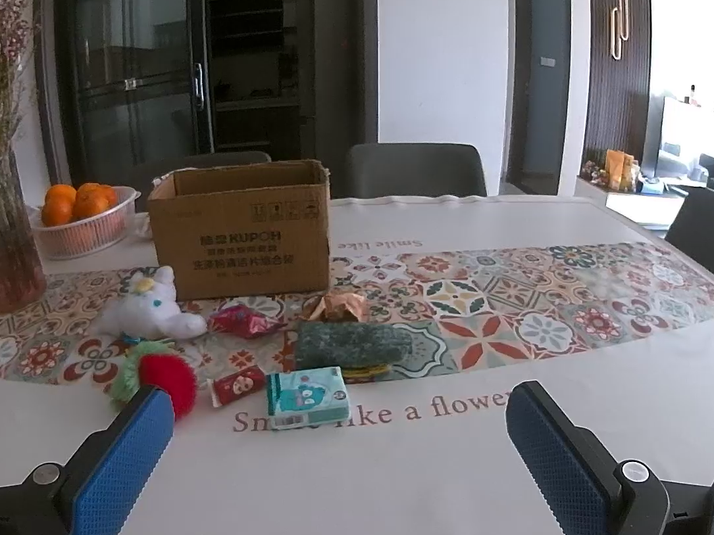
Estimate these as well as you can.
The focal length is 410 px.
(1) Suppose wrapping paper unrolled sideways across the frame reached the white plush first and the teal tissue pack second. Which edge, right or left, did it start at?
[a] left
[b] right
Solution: a
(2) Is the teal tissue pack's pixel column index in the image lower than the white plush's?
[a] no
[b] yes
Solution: a
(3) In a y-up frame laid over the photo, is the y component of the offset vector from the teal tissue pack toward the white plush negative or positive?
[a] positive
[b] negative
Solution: a
